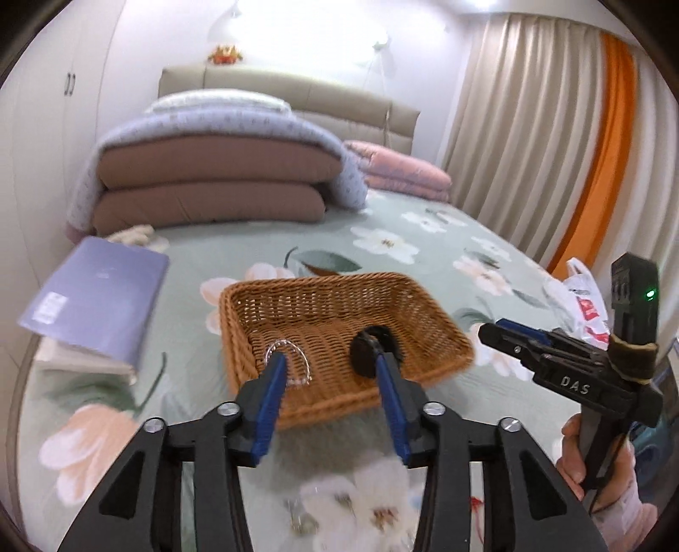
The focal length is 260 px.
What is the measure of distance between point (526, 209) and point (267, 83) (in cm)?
189.0

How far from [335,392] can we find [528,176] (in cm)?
198.0

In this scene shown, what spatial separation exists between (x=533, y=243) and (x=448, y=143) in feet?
4.040

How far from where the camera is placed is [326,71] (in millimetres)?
1372

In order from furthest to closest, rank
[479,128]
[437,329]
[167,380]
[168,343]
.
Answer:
1. [479,128]
2. [437,329]
3. [168,343]
4. [167,380]

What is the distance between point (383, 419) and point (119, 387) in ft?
1.002

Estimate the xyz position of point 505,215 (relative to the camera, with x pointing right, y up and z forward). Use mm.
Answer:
(1267, 558, 1590)

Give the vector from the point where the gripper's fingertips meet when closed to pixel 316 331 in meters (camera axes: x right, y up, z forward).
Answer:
(-0.023, -0.019, 0.208)

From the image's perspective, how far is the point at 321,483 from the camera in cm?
19.5

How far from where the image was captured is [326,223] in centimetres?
71.2

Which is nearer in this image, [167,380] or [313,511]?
[313,511]

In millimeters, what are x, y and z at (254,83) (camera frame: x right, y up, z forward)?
(-479, 1236, 1151)

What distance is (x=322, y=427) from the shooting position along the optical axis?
0.806ft

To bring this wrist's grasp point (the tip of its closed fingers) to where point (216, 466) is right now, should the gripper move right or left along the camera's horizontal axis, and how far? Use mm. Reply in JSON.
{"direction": "left", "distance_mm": 30}

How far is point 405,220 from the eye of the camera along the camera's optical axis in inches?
36.75

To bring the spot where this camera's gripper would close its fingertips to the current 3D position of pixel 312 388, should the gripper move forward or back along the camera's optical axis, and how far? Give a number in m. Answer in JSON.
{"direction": "forward", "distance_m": 0.140}

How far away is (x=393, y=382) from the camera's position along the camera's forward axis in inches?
3.69

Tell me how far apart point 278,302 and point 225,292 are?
73 mm

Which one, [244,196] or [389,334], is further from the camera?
[244,196]

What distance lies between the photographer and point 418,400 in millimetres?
85

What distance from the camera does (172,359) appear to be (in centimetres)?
26.2

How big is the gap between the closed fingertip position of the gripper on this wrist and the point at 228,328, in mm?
156

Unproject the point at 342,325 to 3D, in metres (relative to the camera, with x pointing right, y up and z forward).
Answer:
(0.011, -0.049, 0.360)

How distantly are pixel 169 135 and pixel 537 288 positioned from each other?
3.883ft

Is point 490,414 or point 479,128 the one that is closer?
point 490,414

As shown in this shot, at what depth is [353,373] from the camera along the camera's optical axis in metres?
0.295

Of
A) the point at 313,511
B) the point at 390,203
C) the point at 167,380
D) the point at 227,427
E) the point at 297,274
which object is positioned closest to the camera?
the point at 227,427
